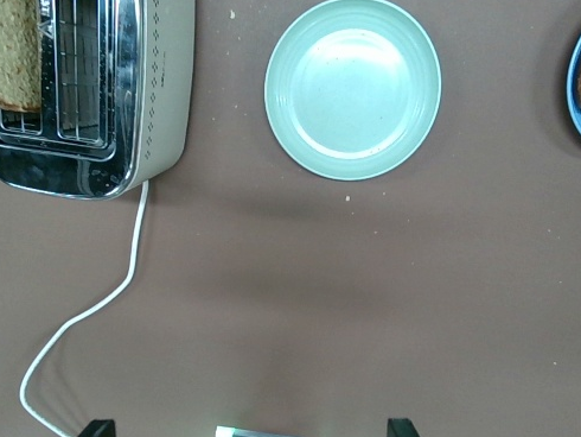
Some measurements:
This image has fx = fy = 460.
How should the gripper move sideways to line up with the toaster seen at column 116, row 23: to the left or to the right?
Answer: Left.
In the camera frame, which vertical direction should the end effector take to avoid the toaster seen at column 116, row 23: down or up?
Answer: Down.
